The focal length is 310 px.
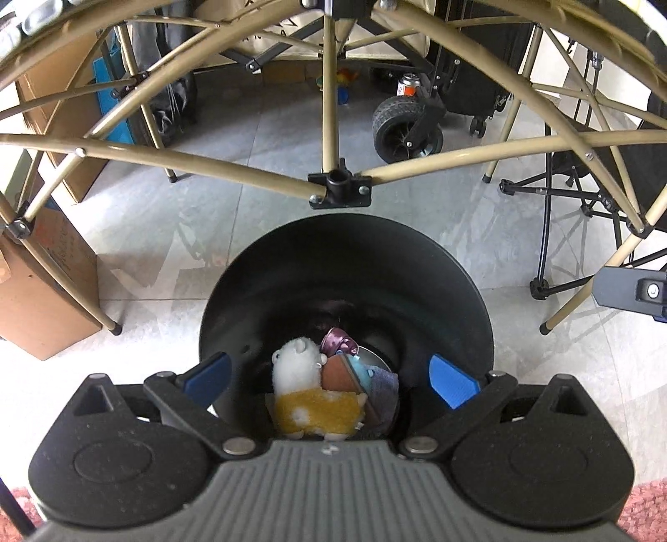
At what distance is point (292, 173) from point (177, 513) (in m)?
0.74

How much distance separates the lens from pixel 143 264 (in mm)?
577

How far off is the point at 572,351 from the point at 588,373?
0.06 meters

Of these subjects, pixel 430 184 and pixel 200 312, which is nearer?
pixel 200 312

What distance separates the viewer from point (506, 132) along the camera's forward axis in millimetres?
585

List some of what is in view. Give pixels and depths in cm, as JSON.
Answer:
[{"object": "folding table", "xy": [337, 191], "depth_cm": 23.0}, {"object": "purple cup", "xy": [336, 338], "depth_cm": 42.1}, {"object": "round black bin", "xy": [346, 259], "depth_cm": 31.4}, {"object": "black wheeled cart", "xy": [406, 129], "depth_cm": 66.0}]

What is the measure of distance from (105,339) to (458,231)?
2.498ft

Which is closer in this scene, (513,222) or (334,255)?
(334,255)

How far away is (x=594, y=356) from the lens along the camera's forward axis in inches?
18.28

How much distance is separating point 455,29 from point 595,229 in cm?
89.1

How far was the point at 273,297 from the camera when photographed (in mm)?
308

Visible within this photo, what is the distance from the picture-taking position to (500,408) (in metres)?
0.07

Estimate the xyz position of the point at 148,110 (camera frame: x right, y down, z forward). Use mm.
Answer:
(-406, -371, 528)

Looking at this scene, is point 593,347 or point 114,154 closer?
point 114,154

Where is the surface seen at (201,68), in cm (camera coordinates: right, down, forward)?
(-30.5, -48.9, 55.9)

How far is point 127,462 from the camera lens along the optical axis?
45 mm

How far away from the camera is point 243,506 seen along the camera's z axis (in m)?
0.04

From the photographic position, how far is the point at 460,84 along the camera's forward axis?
0.60 metres
